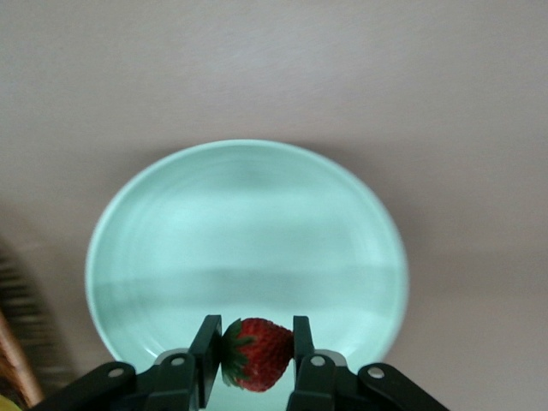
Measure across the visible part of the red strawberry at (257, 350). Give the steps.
Actual size ≈ 3.0 cm
Opposite edges: (257, 318), (257, 391)
Size in the image = 391 - 318 = 73 px
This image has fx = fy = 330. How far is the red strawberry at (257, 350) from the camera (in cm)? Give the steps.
Distance = focal length × actual size / size in the image = 330 × 3.0 / 73 = 13.6 cm
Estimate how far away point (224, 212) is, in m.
0.213
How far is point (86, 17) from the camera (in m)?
0.184
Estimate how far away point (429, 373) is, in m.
0.259
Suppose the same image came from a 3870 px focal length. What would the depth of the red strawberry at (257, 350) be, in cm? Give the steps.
Distance = focal length × actual size / size in the image = 3870 × 3.0 / 73 = 159.0 cm
